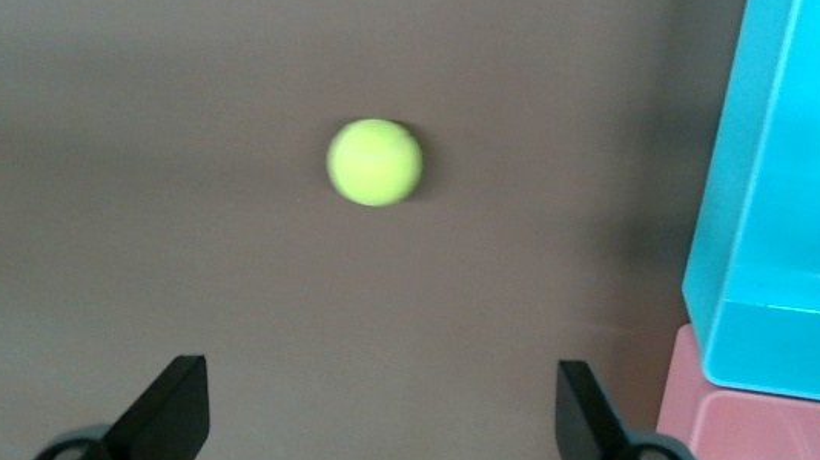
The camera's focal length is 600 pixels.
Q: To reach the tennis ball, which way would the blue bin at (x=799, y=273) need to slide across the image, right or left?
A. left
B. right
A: A
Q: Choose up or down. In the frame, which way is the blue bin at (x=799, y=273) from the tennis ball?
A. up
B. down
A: B
